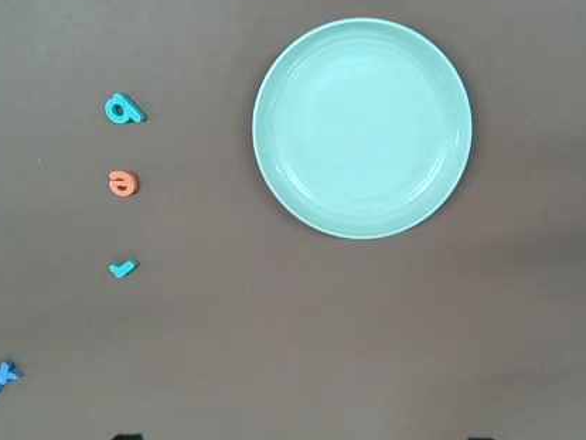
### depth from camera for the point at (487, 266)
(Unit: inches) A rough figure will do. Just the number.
21

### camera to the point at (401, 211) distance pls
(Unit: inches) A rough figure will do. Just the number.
21

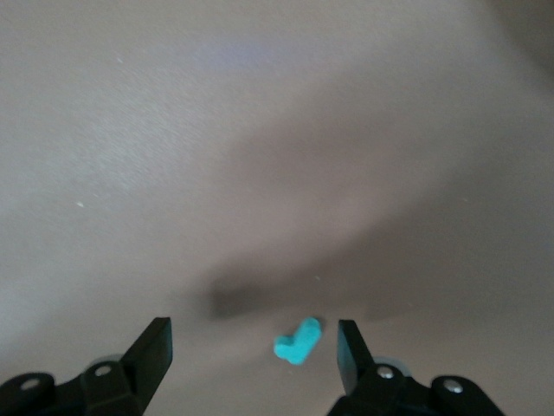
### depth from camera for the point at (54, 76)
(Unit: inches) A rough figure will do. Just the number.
6

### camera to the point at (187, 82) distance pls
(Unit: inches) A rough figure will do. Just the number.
6

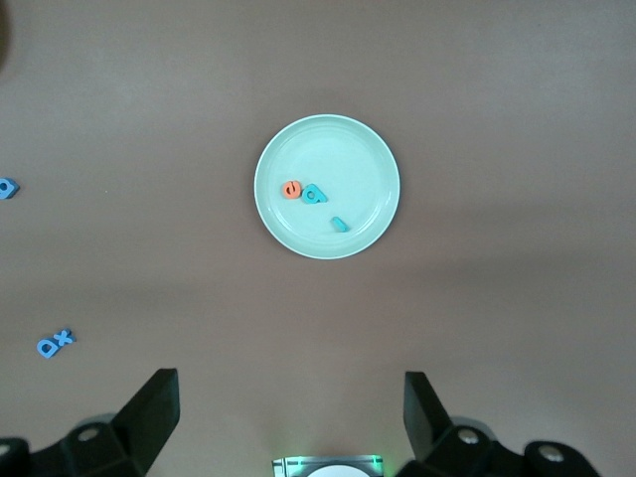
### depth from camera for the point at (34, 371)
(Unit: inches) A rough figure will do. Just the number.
25

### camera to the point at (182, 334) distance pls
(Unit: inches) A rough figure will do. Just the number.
24

